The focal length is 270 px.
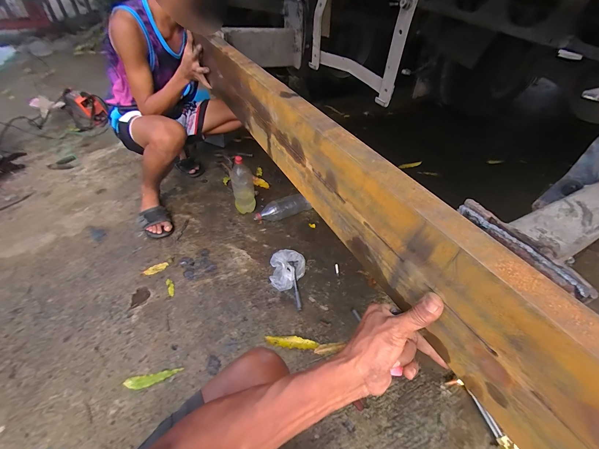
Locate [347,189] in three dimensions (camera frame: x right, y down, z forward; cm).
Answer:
(6.5, -4.8, 36.6)

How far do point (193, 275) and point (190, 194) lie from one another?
432 mm

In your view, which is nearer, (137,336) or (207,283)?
(137,336)

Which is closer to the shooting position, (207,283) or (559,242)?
(559,242)

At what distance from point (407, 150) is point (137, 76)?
2.022 meters

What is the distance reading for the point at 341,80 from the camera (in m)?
1.832

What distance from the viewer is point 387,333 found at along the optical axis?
29.4cm

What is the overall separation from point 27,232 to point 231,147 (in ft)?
3.182

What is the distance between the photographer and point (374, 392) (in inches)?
11.74

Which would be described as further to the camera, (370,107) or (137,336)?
(370,107)

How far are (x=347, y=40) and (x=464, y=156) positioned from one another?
1.125 metres

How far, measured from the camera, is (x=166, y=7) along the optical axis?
3.351 ft

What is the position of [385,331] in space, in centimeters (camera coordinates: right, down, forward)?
(9.6, 11.9, 29.7)

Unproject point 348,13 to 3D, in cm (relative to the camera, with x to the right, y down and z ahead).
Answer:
(30.3, -132.1, 166.8)

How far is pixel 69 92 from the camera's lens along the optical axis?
58.18 inches

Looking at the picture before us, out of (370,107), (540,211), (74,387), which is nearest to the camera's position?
(540,211)

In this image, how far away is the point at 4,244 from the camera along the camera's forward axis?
1.030 m

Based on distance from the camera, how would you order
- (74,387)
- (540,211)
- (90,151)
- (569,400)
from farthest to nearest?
(90,151), (74,387), (540,211), (569,400)

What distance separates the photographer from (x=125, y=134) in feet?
3.512

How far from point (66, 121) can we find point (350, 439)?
2.025m

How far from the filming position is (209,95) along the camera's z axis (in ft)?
3.943

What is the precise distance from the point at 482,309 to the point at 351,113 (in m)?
2.057

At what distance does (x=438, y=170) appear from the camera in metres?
1.565
